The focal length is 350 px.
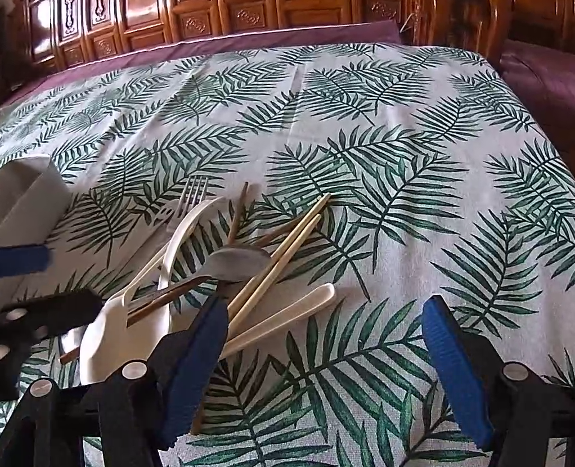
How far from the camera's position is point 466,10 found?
62.5cm

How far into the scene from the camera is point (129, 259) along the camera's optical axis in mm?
260

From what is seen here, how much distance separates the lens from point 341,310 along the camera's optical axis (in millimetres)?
208

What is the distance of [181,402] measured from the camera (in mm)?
75

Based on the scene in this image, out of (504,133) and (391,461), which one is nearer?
(391,461)

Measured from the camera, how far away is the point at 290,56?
0.523 meters

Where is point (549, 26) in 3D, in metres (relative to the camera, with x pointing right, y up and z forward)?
(0.916, 0.737, 0.804)

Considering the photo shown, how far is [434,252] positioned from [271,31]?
106.8 centimetres

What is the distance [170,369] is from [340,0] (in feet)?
4.060

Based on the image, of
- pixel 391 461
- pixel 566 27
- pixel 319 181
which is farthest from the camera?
pixel 566 27

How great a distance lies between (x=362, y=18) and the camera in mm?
1002

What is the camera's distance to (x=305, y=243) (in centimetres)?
24.9

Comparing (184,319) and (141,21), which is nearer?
(184,319)

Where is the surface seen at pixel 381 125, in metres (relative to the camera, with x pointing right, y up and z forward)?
(0.098, 0.114, 0.345)

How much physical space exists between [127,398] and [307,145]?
0.978 feet

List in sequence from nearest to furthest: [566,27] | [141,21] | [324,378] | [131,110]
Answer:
[324,378]
[131,110]
[566,27]
[141,21]

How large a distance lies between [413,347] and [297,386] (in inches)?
2.73

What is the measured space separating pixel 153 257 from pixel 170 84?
378mm

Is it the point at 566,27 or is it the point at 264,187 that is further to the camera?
the point at 566,27

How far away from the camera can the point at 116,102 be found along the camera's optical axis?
495 millimetres

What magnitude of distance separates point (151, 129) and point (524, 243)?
1.395ft

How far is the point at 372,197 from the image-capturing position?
0.273 m

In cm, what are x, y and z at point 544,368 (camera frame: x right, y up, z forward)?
(15.0, -8.4, 15.4)
